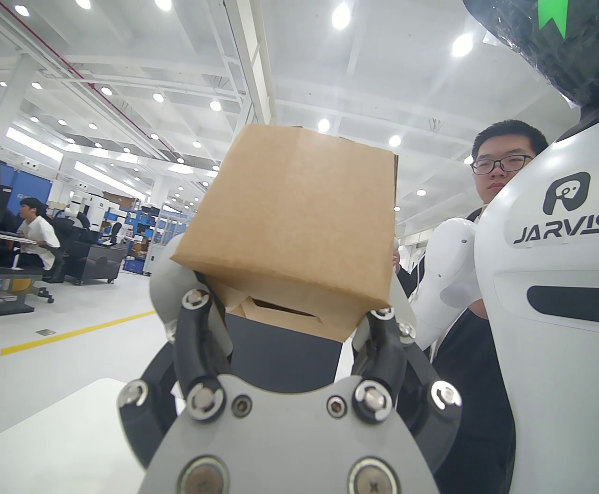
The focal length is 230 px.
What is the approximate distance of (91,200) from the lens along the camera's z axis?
3.65 metres

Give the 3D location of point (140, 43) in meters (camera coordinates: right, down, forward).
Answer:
(-2.241, -3.056, 3.015)

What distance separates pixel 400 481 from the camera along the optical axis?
0.04 meters

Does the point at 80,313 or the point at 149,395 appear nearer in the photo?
the point at 149,395

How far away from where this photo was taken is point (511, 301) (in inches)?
7.25

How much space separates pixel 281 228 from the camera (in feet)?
0.28

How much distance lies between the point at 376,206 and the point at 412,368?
66 mm

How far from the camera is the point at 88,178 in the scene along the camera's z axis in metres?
6.00

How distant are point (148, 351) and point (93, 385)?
6.052 feet

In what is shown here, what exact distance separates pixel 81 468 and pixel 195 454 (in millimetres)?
594

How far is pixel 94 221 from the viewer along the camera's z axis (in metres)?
3.73

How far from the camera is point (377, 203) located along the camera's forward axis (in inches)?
3.83

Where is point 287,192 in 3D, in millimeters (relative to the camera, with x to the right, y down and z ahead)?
(-2, -24, 94)

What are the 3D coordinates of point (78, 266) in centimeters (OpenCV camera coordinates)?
(-352.0, 26.1, 349.1)

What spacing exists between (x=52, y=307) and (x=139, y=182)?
484.2cm

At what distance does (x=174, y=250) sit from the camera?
0.09 m

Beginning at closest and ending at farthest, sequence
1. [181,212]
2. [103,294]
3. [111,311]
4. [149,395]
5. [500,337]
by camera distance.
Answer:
[149,395] < [500,337] < [111,311] < [103,294] < [181,212]

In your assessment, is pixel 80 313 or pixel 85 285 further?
pixel 85 285

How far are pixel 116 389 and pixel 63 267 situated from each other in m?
4.20

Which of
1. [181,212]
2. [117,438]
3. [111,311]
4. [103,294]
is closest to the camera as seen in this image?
[117,438]

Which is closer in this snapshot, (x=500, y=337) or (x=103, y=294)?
(x=500, y=337)

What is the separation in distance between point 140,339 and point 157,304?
9.391 ft

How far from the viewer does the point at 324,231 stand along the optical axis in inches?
3.45
